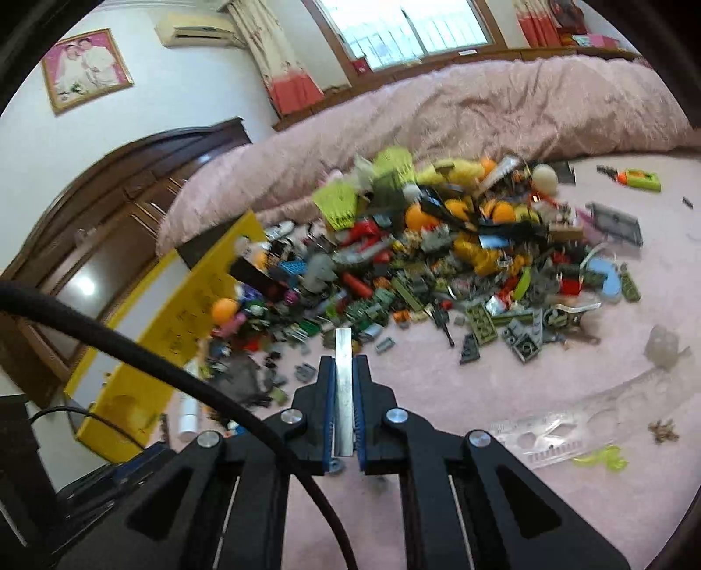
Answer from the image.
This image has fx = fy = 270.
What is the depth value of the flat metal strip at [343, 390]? Somewhere near 10.7 centimetres.
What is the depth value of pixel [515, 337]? Somewhere near 16.0 centimetres.
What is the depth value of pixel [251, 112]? Somewhere near 183.0 centimetres.
